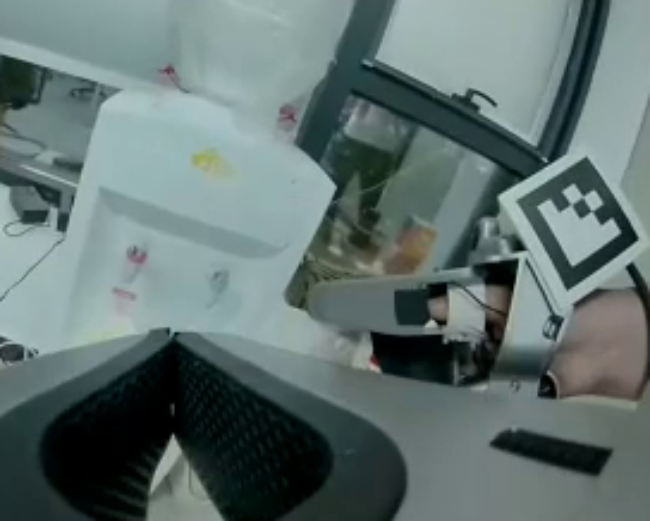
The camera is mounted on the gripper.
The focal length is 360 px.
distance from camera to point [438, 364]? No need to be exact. 25 cm from the camera.
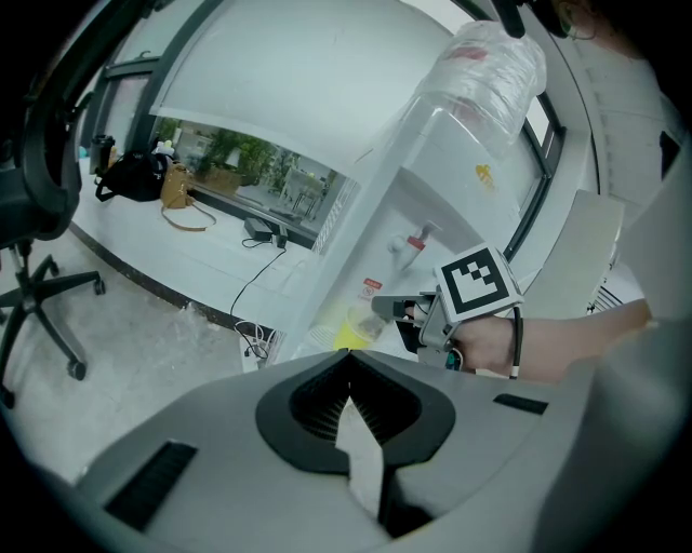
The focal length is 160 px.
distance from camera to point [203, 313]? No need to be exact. 55 cm from the camera.
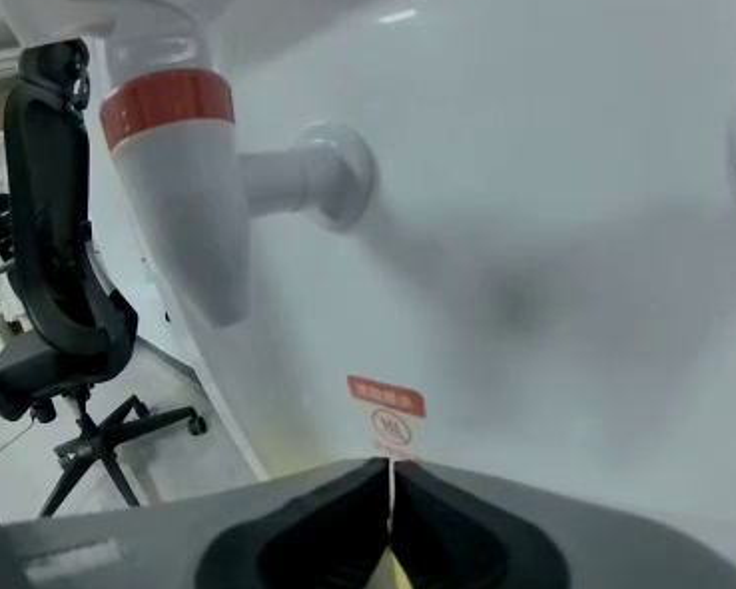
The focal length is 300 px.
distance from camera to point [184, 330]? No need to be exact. 12 cm from the camera.
